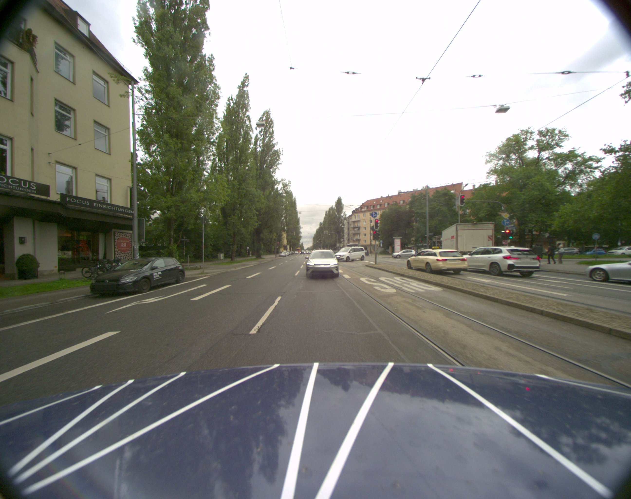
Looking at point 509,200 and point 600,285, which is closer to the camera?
point 600,285

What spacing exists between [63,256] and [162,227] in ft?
45.1

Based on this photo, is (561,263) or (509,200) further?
(509,200)

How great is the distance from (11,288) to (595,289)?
25.0 metres

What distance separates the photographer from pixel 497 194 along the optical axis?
52.3m

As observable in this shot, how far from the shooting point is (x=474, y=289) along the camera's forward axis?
25.7 feet

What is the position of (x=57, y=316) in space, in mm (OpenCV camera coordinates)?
(-7460, 1865, 6382)

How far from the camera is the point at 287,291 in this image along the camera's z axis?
29.6 feet

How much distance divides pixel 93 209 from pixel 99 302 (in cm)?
1308

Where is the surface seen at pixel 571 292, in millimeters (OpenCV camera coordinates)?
(8838, 1411, 7687)

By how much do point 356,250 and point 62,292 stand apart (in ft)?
84.6

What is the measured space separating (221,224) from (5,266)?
28.2 meters

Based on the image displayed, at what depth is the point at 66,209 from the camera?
48.4ft

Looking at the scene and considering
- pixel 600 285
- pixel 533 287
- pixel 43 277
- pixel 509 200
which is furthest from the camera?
pixel 509 200

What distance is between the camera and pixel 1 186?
1116cm

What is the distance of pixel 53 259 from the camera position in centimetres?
1507

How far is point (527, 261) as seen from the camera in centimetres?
1098

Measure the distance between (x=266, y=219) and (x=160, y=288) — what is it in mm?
30012

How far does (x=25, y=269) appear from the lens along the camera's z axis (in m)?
12.3

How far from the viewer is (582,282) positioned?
1041 cm

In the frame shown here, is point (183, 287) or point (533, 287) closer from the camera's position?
point (533, 287)

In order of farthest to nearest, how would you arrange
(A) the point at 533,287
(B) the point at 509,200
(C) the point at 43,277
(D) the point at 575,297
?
(B) the point at 509,200, (C) the point at 43,277, (A) the point at 533,287, (D) the point at 575,297

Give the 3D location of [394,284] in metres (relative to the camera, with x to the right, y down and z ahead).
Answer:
(3.50, 1.46, 10.05)
